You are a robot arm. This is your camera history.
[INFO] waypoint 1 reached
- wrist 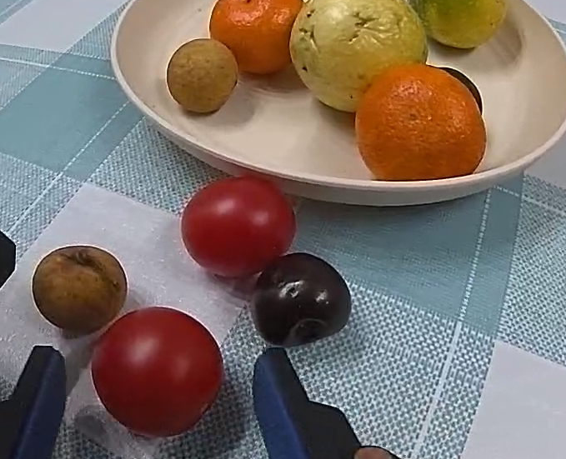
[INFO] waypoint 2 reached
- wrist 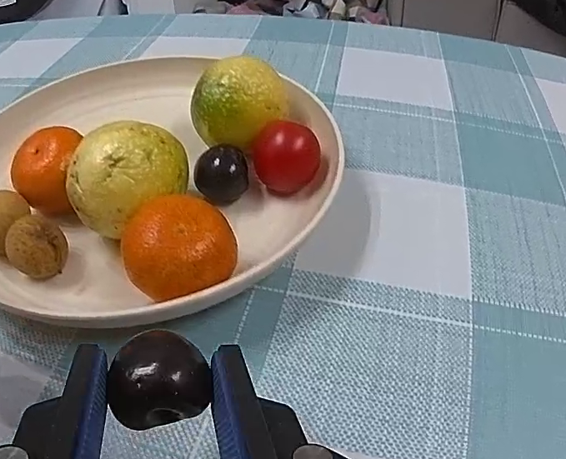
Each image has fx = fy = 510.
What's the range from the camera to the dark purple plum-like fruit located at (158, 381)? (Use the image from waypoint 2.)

The z-distance from the camera to the dark purple plum-like fruit located at (158, 381) is 111 mm.

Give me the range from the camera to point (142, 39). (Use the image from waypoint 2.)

Measured from the camera, point (142, 39) is 390 mm away.

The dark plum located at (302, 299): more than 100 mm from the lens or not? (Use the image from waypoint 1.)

Yep

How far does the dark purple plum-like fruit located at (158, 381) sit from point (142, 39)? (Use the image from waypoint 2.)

In the real scene, point (142, 39) and the dark purple plum-like fruit located at (158, 381) are separated by 350 mm, point to point.

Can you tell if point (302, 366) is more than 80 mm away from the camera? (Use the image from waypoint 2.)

Yep

